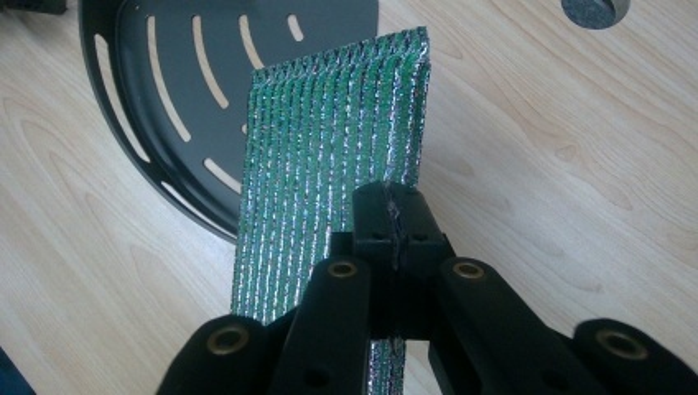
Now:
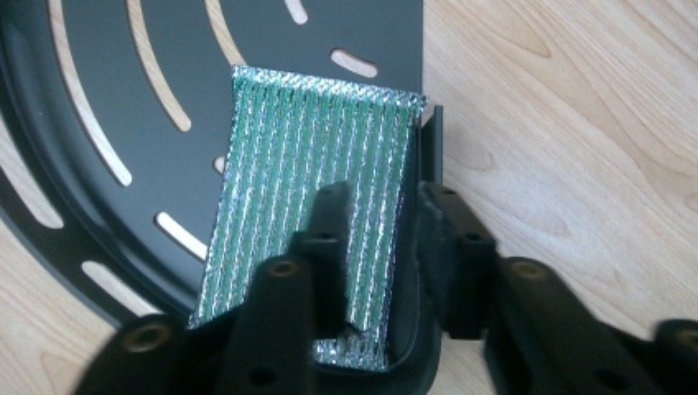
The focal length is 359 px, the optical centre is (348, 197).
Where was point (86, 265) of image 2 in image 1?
[163, 183]
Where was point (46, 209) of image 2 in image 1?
[141, 151]
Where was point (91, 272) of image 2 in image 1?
[166, 186]
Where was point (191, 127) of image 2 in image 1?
[228, 106]
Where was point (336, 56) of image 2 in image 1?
hidden
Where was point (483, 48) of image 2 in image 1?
hidden
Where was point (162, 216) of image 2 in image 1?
[207, 160]
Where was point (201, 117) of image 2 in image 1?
[234, 100]
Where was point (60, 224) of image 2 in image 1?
[148, 160]
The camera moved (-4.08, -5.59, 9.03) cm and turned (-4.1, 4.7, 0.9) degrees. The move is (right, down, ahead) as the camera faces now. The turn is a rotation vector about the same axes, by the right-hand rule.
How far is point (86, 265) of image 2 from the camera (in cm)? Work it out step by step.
In image 1: (163, 183)
Lens distortion: small
Without the rotation = (163, 183) rotated by (4.1, -4.7, -0.9) degrees = (122, 159)
Disparity in y = 159 - 265 = -106 px
Pixels from centre = 159 - 197 = -38 px
Depth = (focal length · move down - pixels from centre · move ahead) / disparity = (359 · (-5.59) - (-38) · 9.03) / (-106) = (-2006.81 - (-343.14)) / (-106) = -1663.67 / (-106) = 15.7 cm
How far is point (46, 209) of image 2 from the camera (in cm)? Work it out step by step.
In image 1: (141, 151)
Lens distortion: small
Without the rotation = (141, 151) rotated by (4.1, -4.7, -0.9) degrees = (96, 125)
Disparity in y = 125 - 209 = -84 px
Pixels from centre = 125 - 197 = -72 px
Depth = (focal length · move down - pixels from centre · move ahead) / disparity = (359 · (-5.59) - (-72) · 9.03) / (-84) = (-2006.81 - (-650.16)) / (-84) = -1356.65 / (-84) = 16.2 cm
